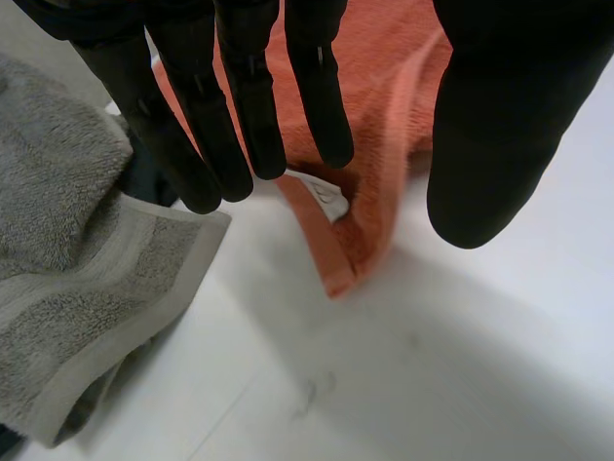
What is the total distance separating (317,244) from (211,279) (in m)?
0.072

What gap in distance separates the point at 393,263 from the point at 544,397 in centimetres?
8.6

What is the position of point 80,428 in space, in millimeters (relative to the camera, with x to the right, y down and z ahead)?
(-118, 103, 196)

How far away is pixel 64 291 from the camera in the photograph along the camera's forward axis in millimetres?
226

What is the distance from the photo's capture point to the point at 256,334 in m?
0.203

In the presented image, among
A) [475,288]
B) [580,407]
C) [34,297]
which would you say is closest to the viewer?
[580,407]

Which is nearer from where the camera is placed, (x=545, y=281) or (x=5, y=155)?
(x=545, y=281)

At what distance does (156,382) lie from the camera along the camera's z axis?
0.206 m

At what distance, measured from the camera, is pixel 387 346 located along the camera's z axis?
0.180m

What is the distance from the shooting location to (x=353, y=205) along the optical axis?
205 mm

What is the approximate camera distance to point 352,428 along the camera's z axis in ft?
0.548

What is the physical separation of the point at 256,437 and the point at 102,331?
0.337ft

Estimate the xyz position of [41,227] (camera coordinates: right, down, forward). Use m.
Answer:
(-0.179, -0.002, 0.256)

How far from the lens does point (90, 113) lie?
296 millimetres

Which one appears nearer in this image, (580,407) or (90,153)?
(580,407)

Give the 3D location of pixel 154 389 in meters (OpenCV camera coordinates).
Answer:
(-0.082, 0.086, 0.204)

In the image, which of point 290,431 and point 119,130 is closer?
point 290,431

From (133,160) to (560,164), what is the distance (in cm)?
28.7

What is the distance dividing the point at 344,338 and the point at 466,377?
5.7 centimetres

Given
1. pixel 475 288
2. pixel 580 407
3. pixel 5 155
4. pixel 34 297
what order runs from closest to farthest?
pixel 580 407
pixel 475 288
pixel 34 297
pixel 5 155

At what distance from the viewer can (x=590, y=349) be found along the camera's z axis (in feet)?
0.509

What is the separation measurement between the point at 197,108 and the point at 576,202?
0.181 meters

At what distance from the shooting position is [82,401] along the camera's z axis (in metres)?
0.200
